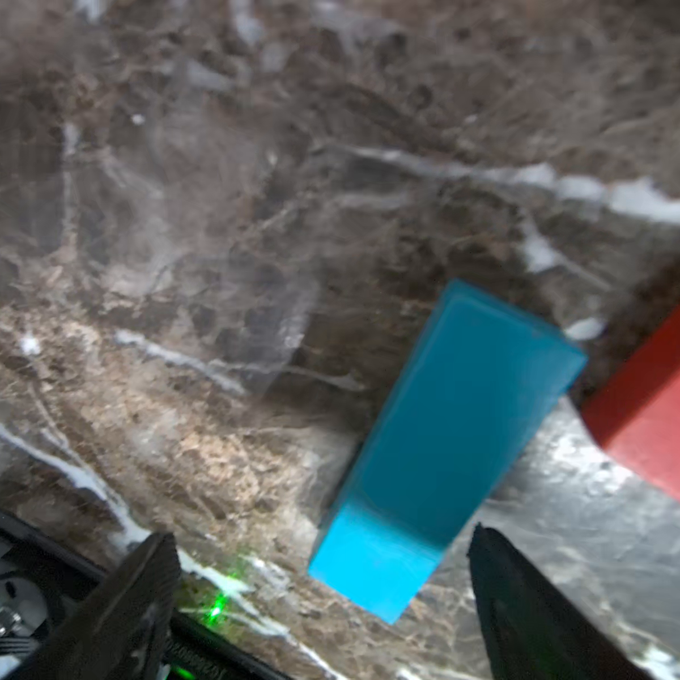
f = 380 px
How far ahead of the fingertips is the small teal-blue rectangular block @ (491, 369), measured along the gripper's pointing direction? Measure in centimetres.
0.7 centimetres forward.
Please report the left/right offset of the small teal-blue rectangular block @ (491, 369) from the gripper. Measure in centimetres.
3.7 centimetres to the right.
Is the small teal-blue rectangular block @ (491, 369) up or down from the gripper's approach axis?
Up.
